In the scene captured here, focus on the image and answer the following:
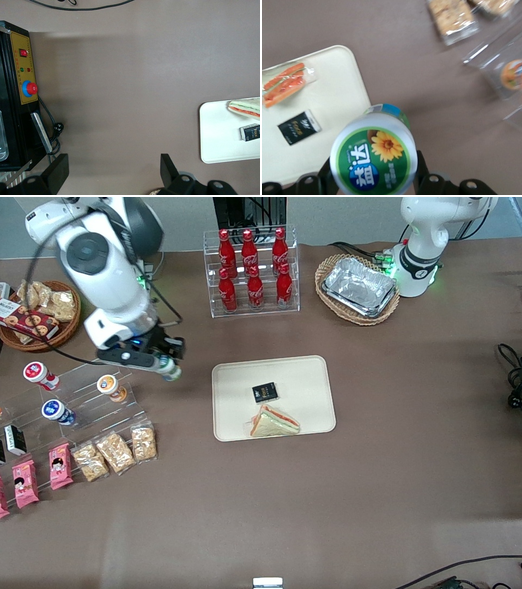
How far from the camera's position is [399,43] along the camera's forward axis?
432mm

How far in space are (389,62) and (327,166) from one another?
1.106ft

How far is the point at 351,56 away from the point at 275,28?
179 mm

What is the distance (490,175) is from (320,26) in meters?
0.512

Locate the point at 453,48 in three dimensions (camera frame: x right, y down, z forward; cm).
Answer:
(13.2, -10.5, 43.0)

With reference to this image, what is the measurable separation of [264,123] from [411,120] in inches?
13.41

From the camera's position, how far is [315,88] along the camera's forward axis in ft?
1.489

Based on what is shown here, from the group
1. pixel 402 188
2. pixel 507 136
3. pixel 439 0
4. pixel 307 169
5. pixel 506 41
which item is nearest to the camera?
pixel 402 188

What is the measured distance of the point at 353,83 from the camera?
44.9 centimetres

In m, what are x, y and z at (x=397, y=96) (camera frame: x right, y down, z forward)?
(0.013, -0.003, 0.454)

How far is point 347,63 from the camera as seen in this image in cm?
44.1

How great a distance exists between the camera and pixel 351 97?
45.6 centimetres

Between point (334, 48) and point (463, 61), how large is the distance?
0.278m

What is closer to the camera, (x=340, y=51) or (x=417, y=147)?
(x=340, y=51)

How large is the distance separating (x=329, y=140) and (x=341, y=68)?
170 millimetres

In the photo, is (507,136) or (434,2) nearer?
(434,2)

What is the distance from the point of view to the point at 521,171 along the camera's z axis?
18.88 inches

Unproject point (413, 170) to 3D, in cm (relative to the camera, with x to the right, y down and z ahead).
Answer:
(1.3, 4.4, 12.6)

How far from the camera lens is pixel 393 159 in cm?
12.5

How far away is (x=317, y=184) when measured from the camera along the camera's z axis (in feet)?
0.346

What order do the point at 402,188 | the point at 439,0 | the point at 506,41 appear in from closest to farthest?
the point at 402,188 → the point at 439,0 → the point at 506,41

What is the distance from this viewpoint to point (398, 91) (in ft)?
1.483

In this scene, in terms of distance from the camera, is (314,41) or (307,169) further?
(307,169)
